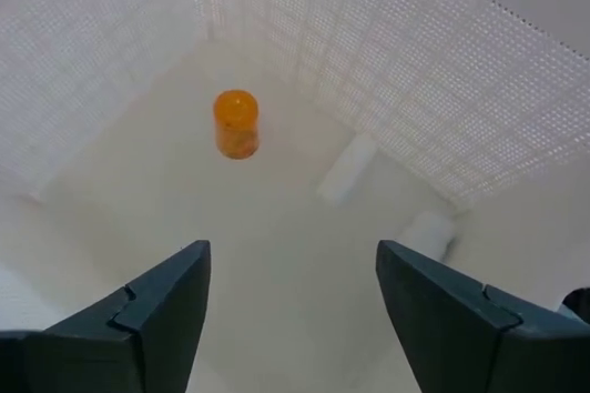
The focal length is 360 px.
Operator: You're trying to reach the orange vial. Move left or right?
Robot: Left.
Operator: My hand camera: how far up or down to the orange vial from my aim?
Robot: 2.4 cm up.
Operator: Distance the end effector must still advance to come level with the orange vial?
Robot: 21.3 cm.
